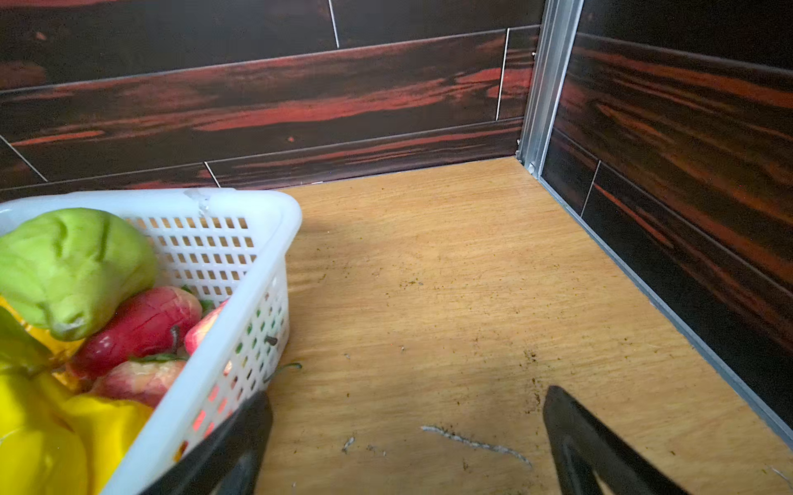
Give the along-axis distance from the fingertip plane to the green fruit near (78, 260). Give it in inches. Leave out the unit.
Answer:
3.2
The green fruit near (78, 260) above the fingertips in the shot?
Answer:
yes
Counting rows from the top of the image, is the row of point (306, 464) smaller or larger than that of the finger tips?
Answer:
larger
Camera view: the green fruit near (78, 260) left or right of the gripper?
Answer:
left
